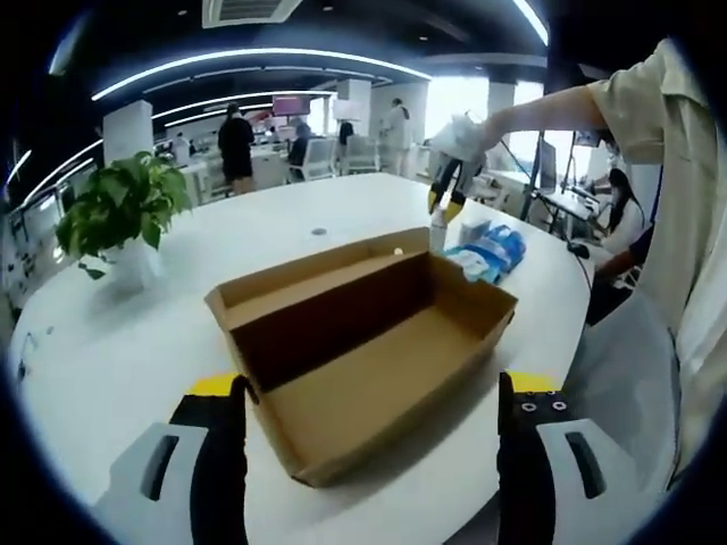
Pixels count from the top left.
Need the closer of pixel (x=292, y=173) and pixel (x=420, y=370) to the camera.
Pixel (x=420, y=370) is closer to the camera.
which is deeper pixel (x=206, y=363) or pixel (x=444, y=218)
Pixel (x=444, y=218) sits farther back.
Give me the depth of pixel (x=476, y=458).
Depth: 17.3 centimeters.
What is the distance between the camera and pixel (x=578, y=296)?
I'd estimate 40.1 centimeters.
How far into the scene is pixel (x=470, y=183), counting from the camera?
37.9 centimeters from the camera.
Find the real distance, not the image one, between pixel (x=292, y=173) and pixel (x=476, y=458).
I'd say 299.9 centimeters.
